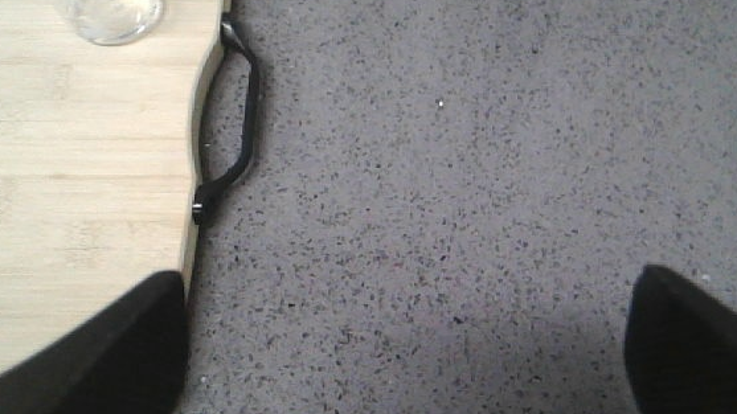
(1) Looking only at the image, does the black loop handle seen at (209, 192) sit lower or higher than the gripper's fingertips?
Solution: higher
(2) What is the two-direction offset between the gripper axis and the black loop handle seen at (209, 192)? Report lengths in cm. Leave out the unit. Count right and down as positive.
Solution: [-9.2, 5.3]
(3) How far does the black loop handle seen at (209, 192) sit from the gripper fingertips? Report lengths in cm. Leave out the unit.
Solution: 19.6
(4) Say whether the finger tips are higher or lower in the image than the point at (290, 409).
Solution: higher
